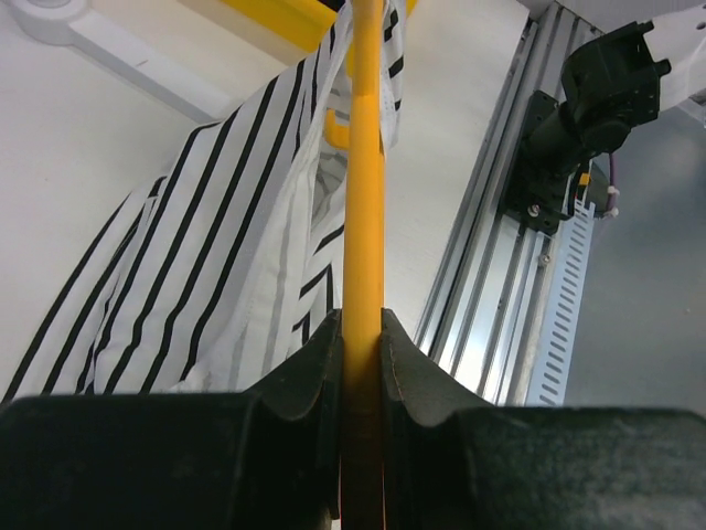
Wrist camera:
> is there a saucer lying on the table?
no, there isn't one
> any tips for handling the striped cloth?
move it slowly and keep it from snagging, since it's soft and folds easily.
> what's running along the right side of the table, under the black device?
silver slotted metal rails
> What depth would a depth sensor at the camera report for the point at (x=365, y=188)?
129 mm
> distance camera point (x=124, y=314)
269 mm
> Estimate how far from the lens point (x=427, y=393) is.
79 mm
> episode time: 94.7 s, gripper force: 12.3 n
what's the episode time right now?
94.7 s
